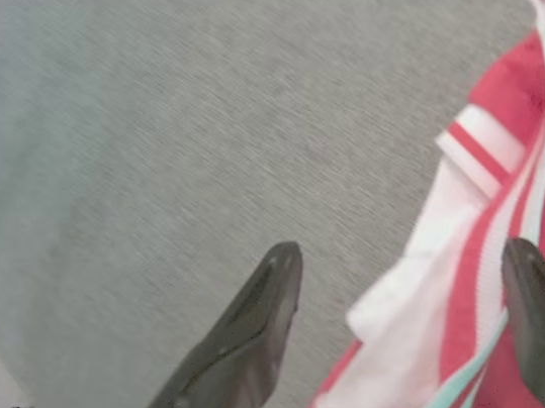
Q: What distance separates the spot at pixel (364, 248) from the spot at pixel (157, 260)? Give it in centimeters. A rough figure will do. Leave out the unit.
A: 9
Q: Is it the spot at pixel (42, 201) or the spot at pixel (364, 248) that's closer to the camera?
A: spot at pixel (364, 248)
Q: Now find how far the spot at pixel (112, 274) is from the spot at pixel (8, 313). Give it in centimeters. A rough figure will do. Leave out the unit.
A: 7
